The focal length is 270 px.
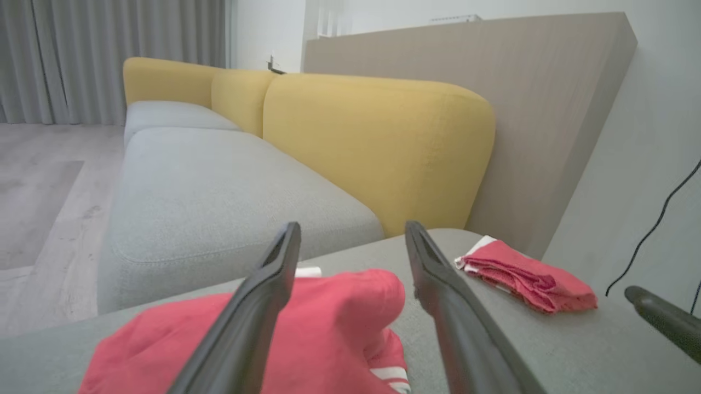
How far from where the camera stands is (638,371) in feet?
0.94

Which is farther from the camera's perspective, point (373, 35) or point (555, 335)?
point (373, 35)

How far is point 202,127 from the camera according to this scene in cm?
136.5

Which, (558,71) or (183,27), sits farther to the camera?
(183,27)

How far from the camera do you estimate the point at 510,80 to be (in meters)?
0.76

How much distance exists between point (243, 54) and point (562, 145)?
2676mm

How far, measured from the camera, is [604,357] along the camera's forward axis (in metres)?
0.30

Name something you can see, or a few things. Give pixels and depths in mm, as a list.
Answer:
- backrest (384, 142): 741 mm

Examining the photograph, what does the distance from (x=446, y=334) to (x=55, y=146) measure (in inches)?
106.16

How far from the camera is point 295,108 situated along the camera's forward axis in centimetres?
113.5

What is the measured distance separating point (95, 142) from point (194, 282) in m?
2.36

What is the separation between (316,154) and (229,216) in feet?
1.85

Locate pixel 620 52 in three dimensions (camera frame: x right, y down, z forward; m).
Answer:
(0.671, -0.392, 0.627)

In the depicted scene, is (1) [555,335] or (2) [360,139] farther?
(2) [360,139]

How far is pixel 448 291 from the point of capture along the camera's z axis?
0.07 metres

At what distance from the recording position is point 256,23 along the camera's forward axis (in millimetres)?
2129

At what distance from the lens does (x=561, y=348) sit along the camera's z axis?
29.6 cm

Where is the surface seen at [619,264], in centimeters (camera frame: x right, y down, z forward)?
(81.9, 16.7, 78.6)
